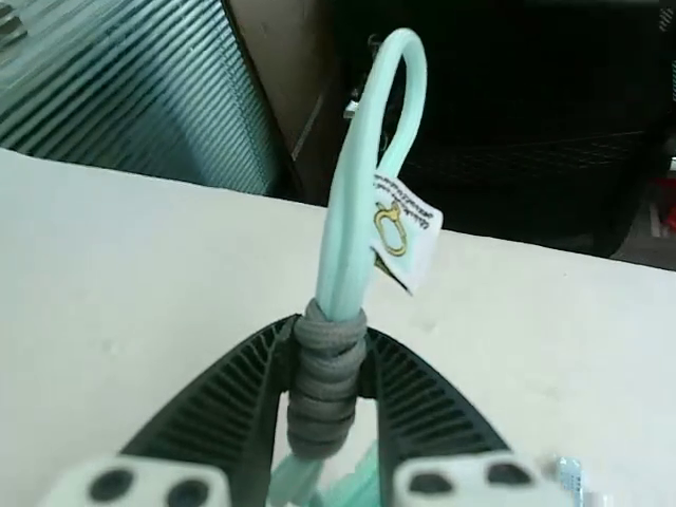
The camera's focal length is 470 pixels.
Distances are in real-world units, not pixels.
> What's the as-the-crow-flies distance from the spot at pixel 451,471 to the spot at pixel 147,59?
About 107.0 cm.
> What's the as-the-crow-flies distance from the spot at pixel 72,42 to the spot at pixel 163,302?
About 62.7 cm.
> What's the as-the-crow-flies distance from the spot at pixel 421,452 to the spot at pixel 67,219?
About 50.0 cm.
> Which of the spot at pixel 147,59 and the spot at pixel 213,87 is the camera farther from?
The spot at pixel 213,87.
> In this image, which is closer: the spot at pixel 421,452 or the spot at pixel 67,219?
The spot at pixel 421,452.
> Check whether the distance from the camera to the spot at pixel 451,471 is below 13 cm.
Yes.
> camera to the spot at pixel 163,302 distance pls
About 42.0 cm.
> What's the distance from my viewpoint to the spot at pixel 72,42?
About 80.1 cm.
